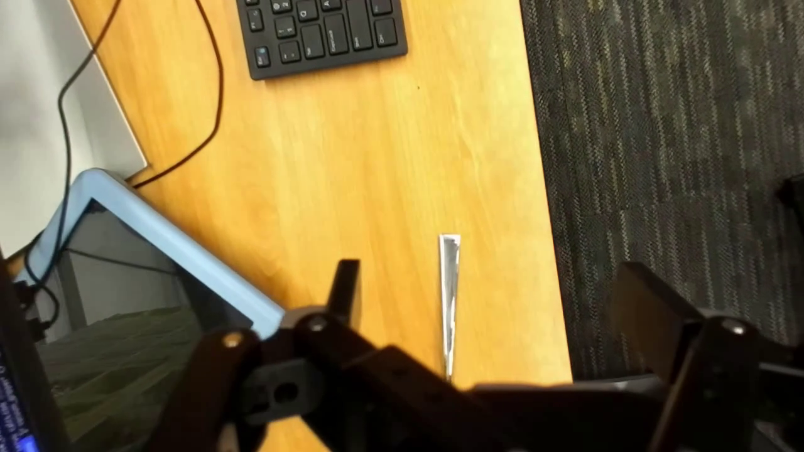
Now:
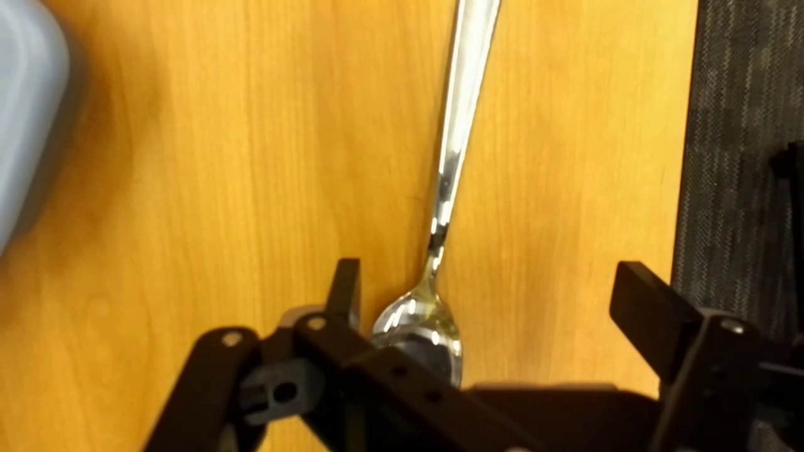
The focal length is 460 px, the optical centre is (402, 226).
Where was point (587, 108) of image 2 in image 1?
[511, 298]
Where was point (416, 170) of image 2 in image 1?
[433, 336]
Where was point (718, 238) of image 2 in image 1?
[742, 267]
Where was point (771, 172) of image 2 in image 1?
[779, 203]
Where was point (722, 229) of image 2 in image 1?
[743, 259]
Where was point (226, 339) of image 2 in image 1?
on the gripper
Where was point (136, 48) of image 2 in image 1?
[303, 301]
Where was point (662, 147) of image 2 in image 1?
[552, 311]
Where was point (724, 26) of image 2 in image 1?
[706, 89]
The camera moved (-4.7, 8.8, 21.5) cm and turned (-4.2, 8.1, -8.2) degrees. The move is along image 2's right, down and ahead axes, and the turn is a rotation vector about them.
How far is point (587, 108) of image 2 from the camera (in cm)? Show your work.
Match in image 1: (511, 298)
Lens distortion: small
Corrected for the turn = (511, 298) rotated by (4.2, -8.1, 8.2) degrees = (435, 272)
Disparity in y = 272 - 108 = 164 px
Pixels from centre = 272 - 226 = 46 px
Depth = (focal length × move down - pixels from centre × move ahead) / disparity = (460 × 8.8 - 46 × 21.5) / 164 = (4048 - 989) / 164 = 3059 / 164 = 18.7 cm
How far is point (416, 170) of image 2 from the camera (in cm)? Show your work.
Match in image 1: (433, 336)
Lens distortion: small
Corrected for the turn = (433, 336) rotated by (4.2, -8.1, 8.2) degrees = (355, 300)
Disparity in y = 300 - 170 = 130 px
Pixels from centre = 300 - 226 = 74 px
Depth = (focal length × move down - pixels from centre × move ahead) / disparity = (460 × 8.8 - 74 × 21.5) / 130 = (4048 - 1591) / 130 = 2457 / 130 = 18.9 cm
